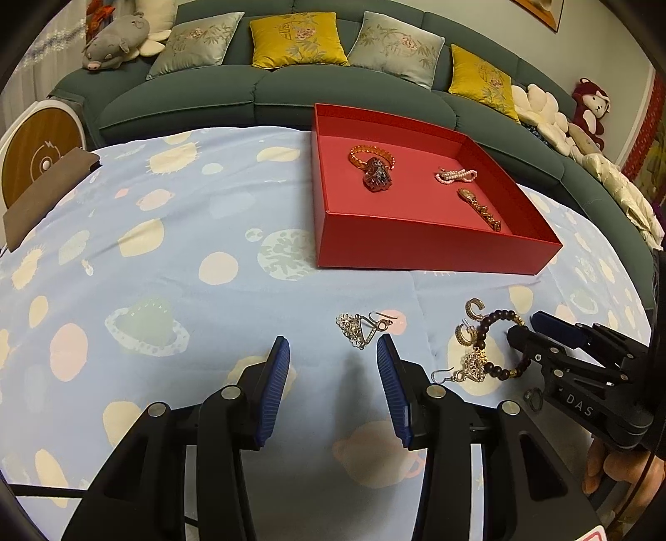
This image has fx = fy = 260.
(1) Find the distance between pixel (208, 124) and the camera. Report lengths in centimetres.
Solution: 69.4 centimetres
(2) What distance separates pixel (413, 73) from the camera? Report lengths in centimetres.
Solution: 84.6 centimetres
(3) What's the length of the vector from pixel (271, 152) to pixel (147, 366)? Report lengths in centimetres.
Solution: 26.0 centimetres
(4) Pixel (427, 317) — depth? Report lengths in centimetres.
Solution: 17.0 centimetres
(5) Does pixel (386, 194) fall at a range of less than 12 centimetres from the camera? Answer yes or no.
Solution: no
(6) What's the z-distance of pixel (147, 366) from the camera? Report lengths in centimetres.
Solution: 11.9 centimetres
